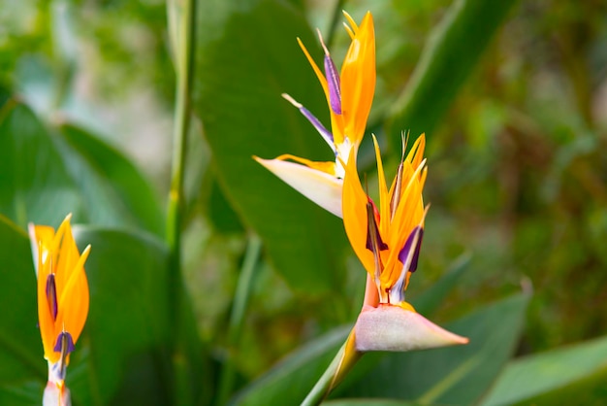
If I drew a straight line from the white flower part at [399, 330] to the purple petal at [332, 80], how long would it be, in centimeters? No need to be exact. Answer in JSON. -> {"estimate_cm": 21}
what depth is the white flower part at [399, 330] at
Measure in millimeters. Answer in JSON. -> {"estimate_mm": 663}
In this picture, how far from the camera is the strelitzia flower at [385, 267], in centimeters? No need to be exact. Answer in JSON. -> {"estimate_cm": 70}
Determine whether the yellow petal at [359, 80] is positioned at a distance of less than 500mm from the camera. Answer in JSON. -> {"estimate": false}
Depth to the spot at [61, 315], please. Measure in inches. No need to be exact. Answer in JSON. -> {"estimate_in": 29}
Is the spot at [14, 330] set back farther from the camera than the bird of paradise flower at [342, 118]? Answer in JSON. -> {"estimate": true}
